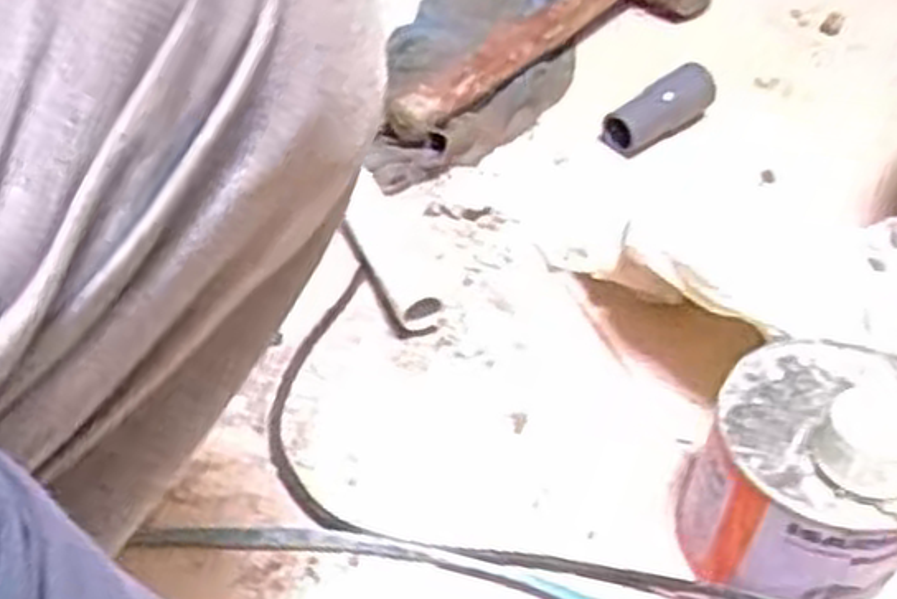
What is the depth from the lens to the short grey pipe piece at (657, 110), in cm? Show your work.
Edges: (601, 142), (713, 77)
Actual span across the view ≈ 8.2 cm
Span in the image = √((713 − 601)² + (142 − 77)²) = 129 px
Focal length ≈ 1190 px
Depth = focal length × actual span ÷ span in the image = 1190 × 8.2 ÷ 129 = 75.6 cm
